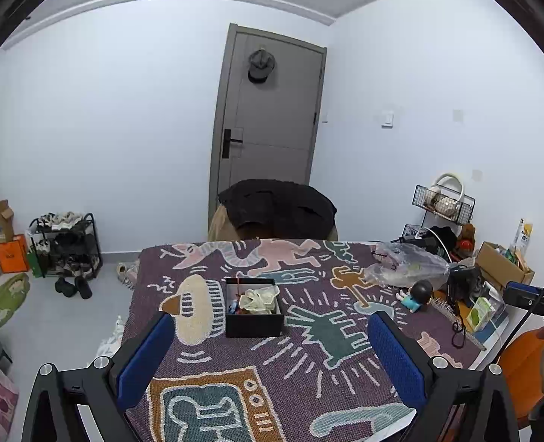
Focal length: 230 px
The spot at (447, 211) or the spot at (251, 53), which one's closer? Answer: the spot at (447, 211)
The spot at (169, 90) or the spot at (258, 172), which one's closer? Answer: the spot at (169, 90)
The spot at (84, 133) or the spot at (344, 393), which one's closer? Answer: the spot at (344, 393)
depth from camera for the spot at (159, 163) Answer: 5.3ft
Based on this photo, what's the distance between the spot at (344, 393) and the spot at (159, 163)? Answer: 6.0ft
